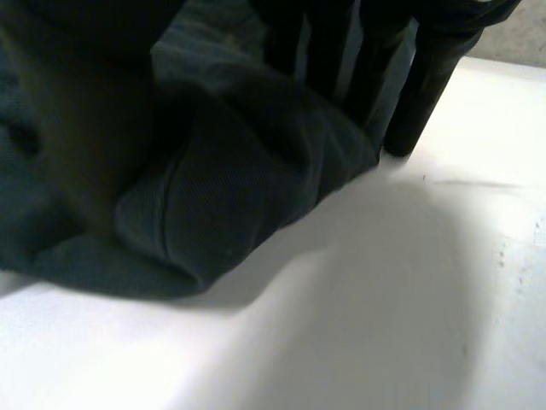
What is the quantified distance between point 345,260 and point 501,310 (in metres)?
0.05

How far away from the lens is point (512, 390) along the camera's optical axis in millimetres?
84

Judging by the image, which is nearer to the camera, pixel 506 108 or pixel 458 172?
pixel 458 172

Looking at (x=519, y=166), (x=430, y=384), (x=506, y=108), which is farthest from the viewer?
(x=506, y=108)

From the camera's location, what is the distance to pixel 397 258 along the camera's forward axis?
0.393ft

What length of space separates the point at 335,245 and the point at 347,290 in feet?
0.07

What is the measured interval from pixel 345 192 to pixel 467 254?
0.05 metres

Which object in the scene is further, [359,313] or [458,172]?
[458,172]

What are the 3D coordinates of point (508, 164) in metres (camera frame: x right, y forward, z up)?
(0.133, 0.187, 0.021)

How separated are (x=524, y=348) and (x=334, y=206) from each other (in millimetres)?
77

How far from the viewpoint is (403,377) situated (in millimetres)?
88

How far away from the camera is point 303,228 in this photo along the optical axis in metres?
0.13

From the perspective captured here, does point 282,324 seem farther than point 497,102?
No

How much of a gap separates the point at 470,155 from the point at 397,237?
102 mm

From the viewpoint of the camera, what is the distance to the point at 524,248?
12.5 centimetres

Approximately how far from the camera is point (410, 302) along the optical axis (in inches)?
4.15

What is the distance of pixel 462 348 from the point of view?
0.09 metres

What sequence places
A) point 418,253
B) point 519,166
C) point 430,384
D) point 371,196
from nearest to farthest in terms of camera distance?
point 430,384 → point 418,253 → point 371,196 → point 519,166

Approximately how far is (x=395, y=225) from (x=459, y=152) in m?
0.10

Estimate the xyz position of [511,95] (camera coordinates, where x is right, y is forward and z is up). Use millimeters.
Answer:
(233, 321, 103)

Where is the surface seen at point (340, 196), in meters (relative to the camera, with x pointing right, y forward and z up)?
(0.031, 0.149, 0.002)

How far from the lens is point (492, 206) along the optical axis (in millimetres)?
149

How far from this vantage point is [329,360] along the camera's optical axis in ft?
0.30
